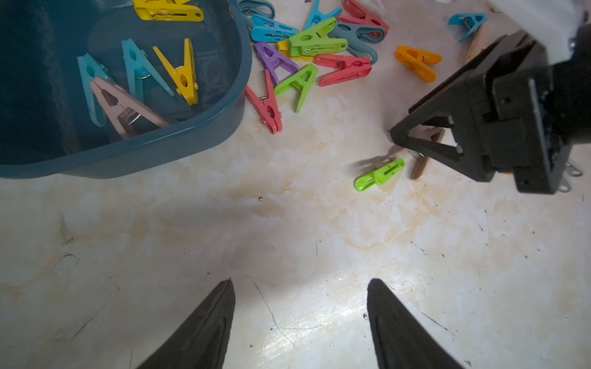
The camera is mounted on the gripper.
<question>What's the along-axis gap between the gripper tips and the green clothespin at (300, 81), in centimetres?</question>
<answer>The axial distance from the jaws to the green clothespin at (300, 81) is 14.7 cm.</answer>
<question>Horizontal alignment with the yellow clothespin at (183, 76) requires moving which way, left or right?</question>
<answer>Measured against the claw, the yellow clothespin at (183, 76) lies left.</answer>
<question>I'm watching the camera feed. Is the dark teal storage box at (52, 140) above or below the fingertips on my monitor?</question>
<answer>The dark teal storage box at (52, 140) appears above the fingertips in the picture.</answer>
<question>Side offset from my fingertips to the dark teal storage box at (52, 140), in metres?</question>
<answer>The lateral shift required before the jaws line up with the dark teal storage box at (52, 140) is 0.174 m to the left.</answer>
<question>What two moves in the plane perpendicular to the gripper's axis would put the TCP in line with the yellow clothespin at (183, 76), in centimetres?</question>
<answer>To line the gripper up with the yellow clothespin at (183, 76) in its own frame, it should move 9.4 cm to the left and 8.2 cm up.</answer>
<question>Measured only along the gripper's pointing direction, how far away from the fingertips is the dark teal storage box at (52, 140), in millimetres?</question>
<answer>Looking down the gripper's axis, the fingertips are behind the dark teal storage box at (52, 140) by 81 mm.</answer>
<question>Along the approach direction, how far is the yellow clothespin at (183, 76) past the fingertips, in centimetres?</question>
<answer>For the fingertips to be even with the yellow clothespin at (183, 76), the arm must advance 12.8 cm.</answer>
